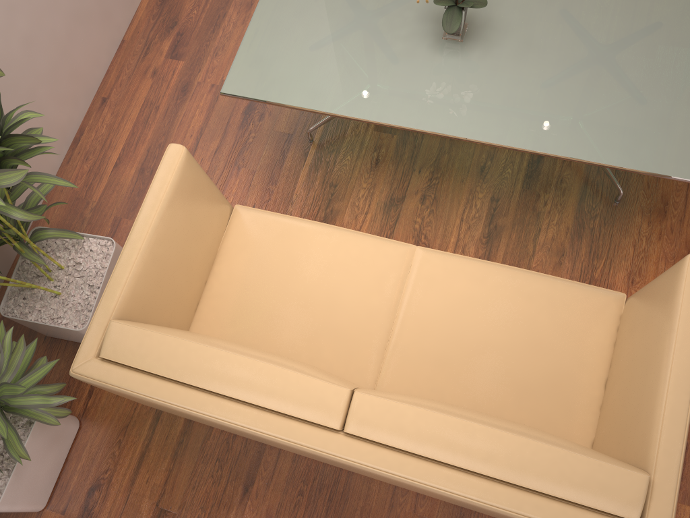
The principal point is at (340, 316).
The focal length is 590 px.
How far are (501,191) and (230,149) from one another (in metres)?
1.35

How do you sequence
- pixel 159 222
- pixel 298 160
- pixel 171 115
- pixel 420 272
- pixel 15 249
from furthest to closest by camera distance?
1. pixel 171 115
2. pixel 298 160
3. pixel 15 249
4. pixel 420 272
5. pixel 159 222

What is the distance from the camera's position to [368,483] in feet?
7.88

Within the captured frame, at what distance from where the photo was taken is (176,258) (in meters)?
2.12

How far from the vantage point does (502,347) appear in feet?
6.80

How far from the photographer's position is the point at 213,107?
3.08m

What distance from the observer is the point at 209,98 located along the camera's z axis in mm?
3102

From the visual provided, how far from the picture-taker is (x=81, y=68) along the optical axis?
121 inches

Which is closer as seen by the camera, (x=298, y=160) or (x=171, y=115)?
(x=298, y=160)

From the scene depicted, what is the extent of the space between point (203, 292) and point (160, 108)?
1.34 meters

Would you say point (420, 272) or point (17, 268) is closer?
point (420, 272)

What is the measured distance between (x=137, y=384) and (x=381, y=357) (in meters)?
0.84

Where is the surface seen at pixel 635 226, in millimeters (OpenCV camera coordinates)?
(1281, -393, 2581)

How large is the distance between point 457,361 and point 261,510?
1024 mm

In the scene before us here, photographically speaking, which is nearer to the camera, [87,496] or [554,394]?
[554,394]

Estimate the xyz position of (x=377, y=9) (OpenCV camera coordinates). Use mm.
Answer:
(152, -1253, 2425)

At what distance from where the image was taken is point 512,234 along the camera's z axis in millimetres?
2646

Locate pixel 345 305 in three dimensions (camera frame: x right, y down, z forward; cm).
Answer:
(2, -4, 220)

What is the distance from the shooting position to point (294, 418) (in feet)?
5.65

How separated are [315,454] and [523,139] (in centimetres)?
135

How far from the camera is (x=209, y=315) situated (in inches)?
90.0

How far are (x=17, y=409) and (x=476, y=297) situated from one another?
1.76 metres

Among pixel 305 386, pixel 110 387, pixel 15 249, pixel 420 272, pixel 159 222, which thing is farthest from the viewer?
pixel 15 249
